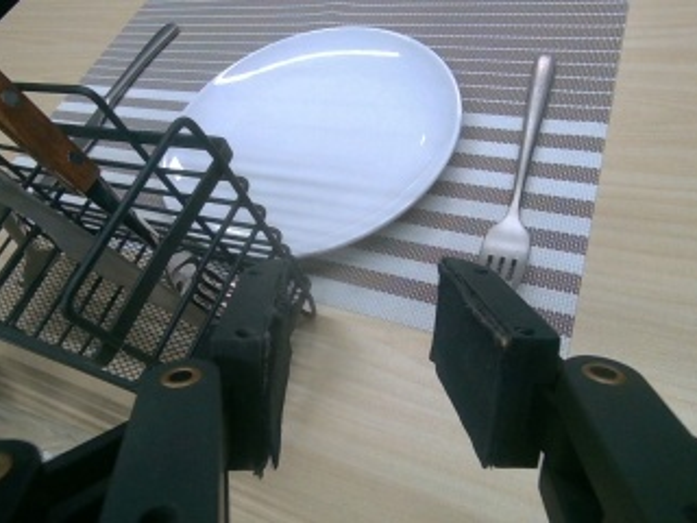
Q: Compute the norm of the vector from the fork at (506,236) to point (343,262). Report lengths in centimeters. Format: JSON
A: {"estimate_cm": 8.8}
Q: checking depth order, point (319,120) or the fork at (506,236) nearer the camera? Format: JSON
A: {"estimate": "fork at (506,236)"}
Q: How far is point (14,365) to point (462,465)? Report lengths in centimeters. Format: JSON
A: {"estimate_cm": 27.1}
